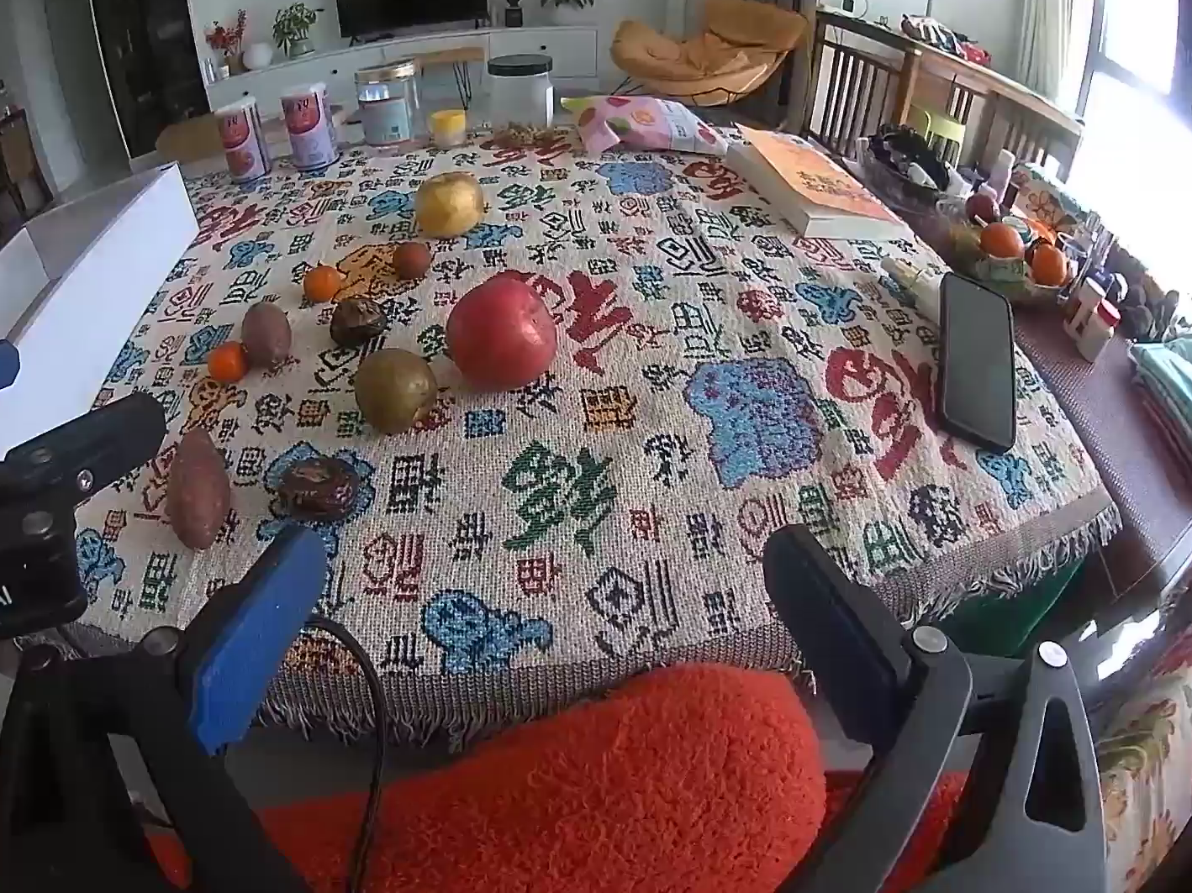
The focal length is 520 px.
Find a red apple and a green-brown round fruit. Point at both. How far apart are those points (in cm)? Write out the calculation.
Red apple: at (498, 329), depth ~ 28.9 cm
Green-brown round fruit: at (396, 382), depth ~ 27.9 cm
Offset in the image plane ~ 6.4 cm
Depth offset = 28.9 - 27.9 = 1.0 cm
Distance = sqrt(offset in the image plane**2 + depth offset**2) = sqrt(6.4**2 + 1.0**2) = 6.5 cm
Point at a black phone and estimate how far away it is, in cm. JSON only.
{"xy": [975, 386], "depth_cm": 29.1}
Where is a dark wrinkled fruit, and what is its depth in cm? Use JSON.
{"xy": [316, 489], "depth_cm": 24.7}
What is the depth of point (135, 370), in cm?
35.4
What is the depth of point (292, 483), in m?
0.247
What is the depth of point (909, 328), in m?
0.363
